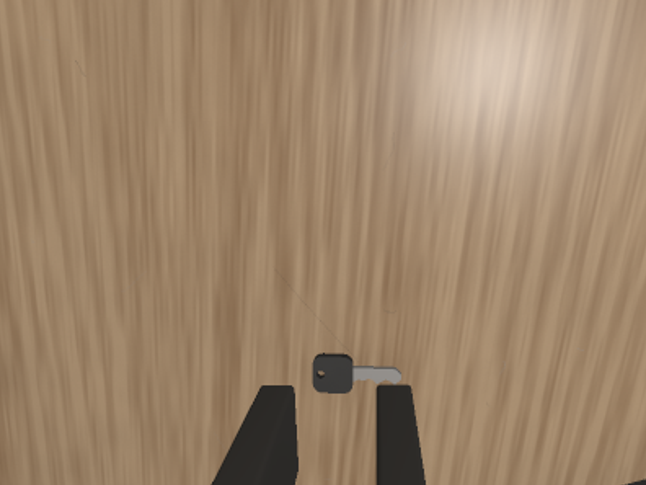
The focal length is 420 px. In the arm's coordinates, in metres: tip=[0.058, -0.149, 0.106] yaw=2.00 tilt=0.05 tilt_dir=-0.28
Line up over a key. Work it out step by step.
Key: pixel (346, 373)
Where the gripper would land: (363, 285)
Offset right in the image ~ -0.009 m
Offset up in the image ~ -0.043 m
Image right, in the arm's axes = (cos(yaw), sin(yaw)) = (cos(2.00), sin(2.00)) = (-0.416, 0.909)
Image up, in the arm's axes = (-sin(yaw), cos(yaw)) = (-0.909, -0.416)
Move = offset right * image right + offset up * image up = -0.009 * (-0.416, 0.909) + (-0.043) * (-0.909, -0.416) = (0.043, 0.010) m
New position = tip + move = (0.058, -0.149) + (0.043, 0.010) = (0.101, -0.139) m
Distance to move = sqrt(0.043**2 + 0.010**2) = 0.044 m
Lined up already (within 0.02 m)? 0.044 >= 0.02, so no
